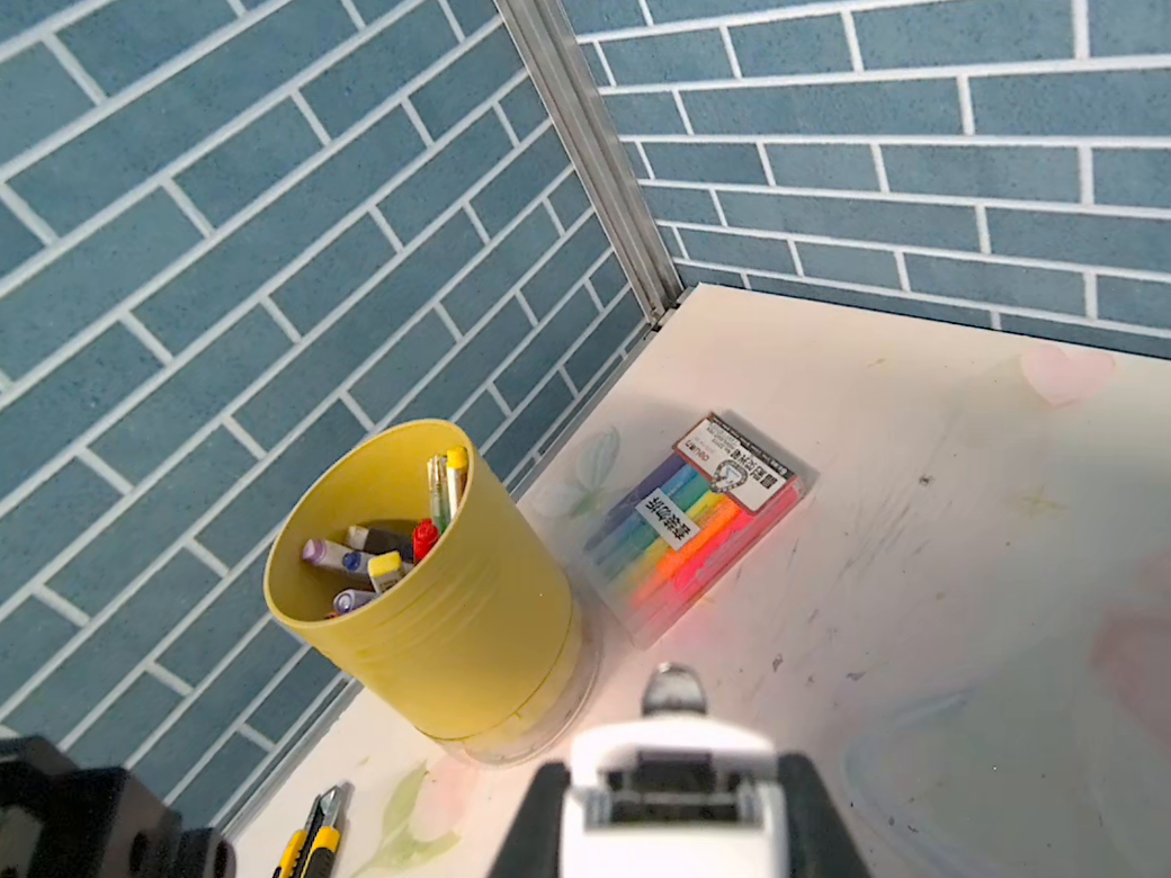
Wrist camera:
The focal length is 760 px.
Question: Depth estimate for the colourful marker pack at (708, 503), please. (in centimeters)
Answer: 50.8 cm

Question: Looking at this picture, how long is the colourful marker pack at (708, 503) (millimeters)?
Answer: 142 mm

